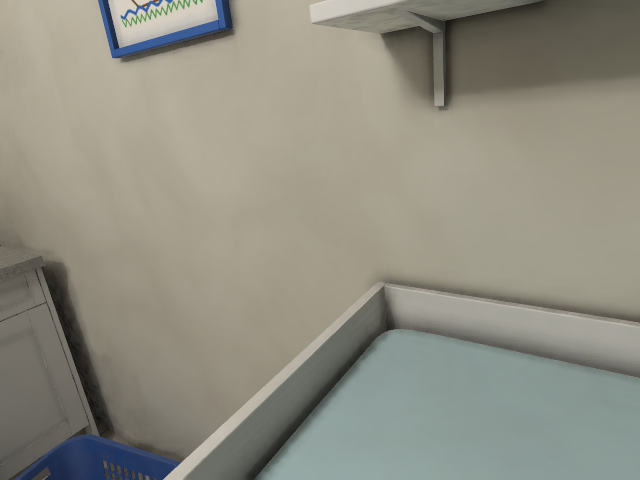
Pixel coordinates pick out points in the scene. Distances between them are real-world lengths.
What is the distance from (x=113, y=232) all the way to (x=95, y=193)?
0.438 feet

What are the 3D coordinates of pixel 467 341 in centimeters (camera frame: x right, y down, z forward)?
(25.4, 17.5, 71.6)

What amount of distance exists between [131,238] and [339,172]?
79.8 cm

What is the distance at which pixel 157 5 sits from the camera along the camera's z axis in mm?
905

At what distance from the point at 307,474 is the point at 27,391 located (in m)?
1.534

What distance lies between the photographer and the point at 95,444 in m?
1.495

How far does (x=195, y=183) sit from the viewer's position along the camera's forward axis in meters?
1.041

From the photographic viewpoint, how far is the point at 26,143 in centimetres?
146.1

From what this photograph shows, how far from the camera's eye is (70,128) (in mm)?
1273

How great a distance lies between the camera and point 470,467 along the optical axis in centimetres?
47.6

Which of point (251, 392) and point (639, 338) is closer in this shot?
point (639, 338)

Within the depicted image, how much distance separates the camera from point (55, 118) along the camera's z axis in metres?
1.302

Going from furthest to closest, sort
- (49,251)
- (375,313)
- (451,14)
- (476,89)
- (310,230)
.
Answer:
(49,251) → (310,230) → (375,313) → (476,89) → (451,14)

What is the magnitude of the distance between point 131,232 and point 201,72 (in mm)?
594

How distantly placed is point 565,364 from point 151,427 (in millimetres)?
1574

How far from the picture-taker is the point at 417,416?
559 millimetres

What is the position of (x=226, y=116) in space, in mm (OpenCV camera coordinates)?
(-205, -271, 912)

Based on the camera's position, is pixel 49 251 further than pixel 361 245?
Yes

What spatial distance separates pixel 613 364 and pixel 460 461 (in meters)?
0.314

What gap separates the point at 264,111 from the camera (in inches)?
33.53

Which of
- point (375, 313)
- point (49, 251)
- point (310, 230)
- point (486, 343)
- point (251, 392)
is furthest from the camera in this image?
point (49, 251)

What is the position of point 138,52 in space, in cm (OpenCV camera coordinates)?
(-42.8, -44.2, 98.1)

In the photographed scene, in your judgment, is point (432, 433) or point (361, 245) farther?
point (361, 245)
